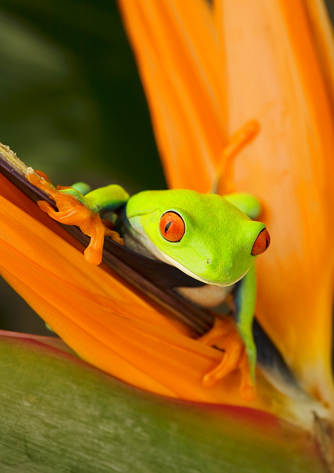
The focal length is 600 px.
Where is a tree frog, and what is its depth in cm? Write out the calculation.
Position in the image: (178, 237)
Edges: (27, 175), (254, 271)
Span in pixels = √((254 - 27)² + (271 - 175)²) = 246 px
Physical span ≈ 4.7 cm
Depth = focal length × physical span / span in pixels = 600 × 4.7 / 246 = 11.5 cm
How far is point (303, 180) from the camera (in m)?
0.148
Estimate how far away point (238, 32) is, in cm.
15.5
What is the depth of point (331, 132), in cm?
15.2
